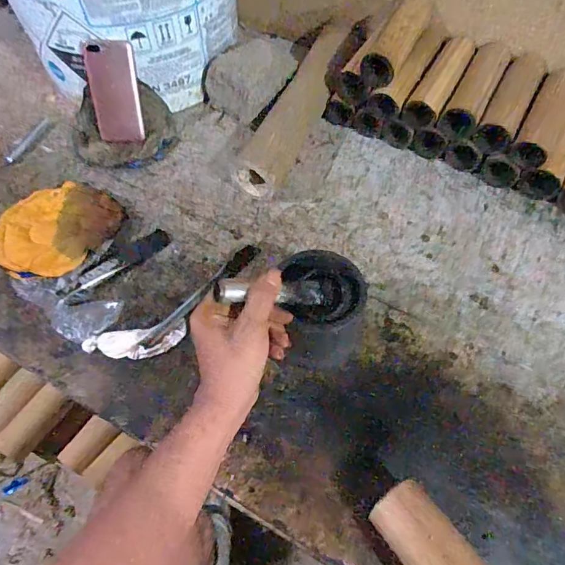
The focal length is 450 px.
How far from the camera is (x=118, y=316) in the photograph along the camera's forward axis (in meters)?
0.557

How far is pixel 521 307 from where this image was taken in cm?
56.2

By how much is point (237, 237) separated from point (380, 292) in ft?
0.703

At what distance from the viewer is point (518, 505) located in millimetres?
444

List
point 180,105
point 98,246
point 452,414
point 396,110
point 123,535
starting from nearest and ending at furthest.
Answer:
point 123,535, point 452,414, point 98,246, point 396,110, point 180,105

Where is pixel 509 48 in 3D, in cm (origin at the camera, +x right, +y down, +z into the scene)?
(34.4, -35.4, 66.4)

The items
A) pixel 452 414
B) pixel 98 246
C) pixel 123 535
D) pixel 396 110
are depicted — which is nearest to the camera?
pixel 123 535

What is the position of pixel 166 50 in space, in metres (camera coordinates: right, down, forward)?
(-0.174, -0.347, 0.677)

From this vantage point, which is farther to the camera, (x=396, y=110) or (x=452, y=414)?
(x=396, y=110)

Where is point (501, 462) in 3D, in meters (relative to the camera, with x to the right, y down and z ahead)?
(0.234, 0.191, 0.465)

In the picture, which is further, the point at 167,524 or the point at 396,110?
the point at 396,110

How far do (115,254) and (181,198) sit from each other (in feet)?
0.438

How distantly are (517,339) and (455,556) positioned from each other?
0.908 feet

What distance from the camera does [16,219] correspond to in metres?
0.632

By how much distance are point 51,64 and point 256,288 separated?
592mm

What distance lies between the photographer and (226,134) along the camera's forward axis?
0.744m

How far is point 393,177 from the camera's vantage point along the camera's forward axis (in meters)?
0.684

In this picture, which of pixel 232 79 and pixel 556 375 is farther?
pixel 232 79

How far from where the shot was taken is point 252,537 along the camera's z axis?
844 millimetres

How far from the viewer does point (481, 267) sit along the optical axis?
59.5 cm

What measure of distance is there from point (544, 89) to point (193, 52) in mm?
536

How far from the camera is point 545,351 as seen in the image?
0.529 metres

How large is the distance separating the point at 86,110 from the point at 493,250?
0.668 metres
